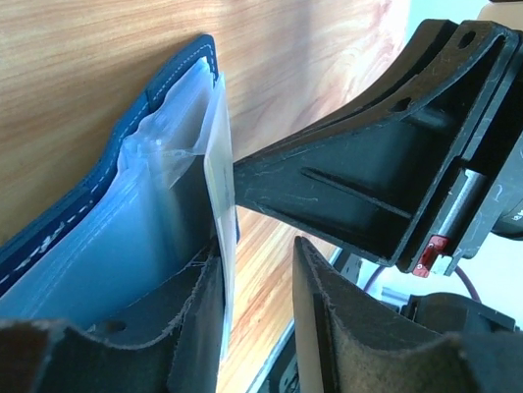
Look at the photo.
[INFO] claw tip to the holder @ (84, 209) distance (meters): 0.059
